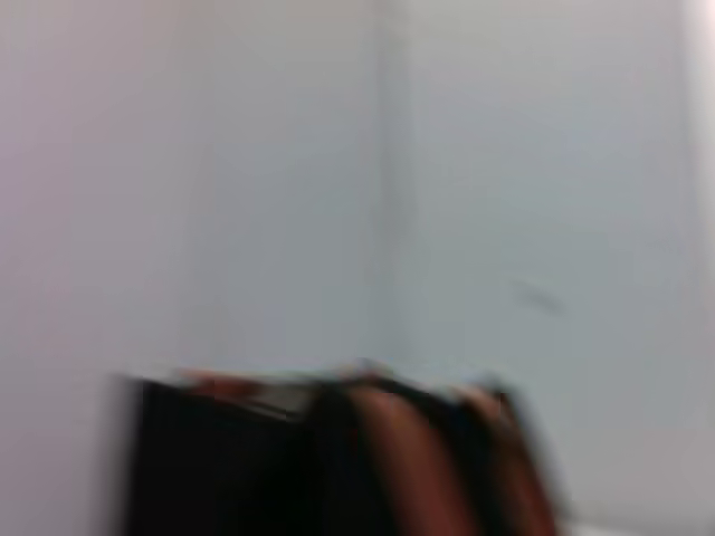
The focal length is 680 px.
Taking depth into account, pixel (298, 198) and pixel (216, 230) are 14.6 cm apart.
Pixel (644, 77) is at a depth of 81.6 cm.
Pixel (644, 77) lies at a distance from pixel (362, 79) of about 35.8 cm.
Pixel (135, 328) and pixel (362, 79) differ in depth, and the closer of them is pixel (135, 328).
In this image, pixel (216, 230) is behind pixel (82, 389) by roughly 13.8 cm.
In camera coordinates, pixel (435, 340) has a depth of 93.1 cm.
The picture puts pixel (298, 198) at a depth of 81.1 cm.
